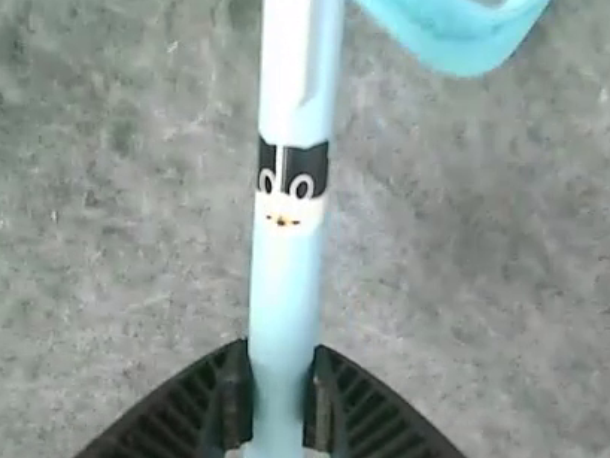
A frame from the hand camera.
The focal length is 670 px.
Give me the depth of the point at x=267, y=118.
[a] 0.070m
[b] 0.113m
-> [b] 0.113m
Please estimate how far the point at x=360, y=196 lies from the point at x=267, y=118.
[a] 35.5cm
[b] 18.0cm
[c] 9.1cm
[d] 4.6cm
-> [c] 9.1cm
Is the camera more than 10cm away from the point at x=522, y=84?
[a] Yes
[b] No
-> [a] Yes
